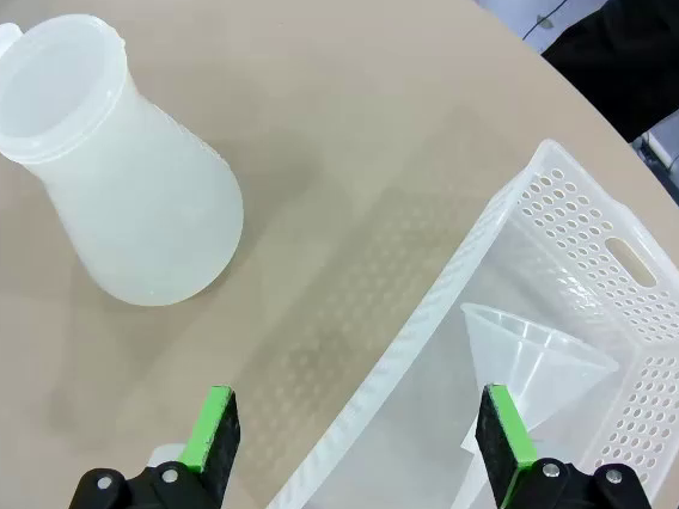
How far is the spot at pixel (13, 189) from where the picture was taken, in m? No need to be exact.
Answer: I'd say 0.24 m.
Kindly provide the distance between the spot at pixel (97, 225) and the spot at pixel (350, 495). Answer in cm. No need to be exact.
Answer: Straight line: 21 cm.
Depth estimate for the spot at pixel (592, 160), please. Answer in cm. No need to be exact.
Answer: It's 32 cm away.
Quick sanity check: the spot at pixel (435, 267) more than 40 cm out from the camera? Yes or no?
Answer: No.
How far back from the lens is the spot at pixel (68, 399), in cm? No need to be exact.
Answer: It's 23 cm away.
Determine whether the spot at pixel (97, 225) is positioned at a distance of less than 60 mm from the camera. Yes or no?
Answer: No.
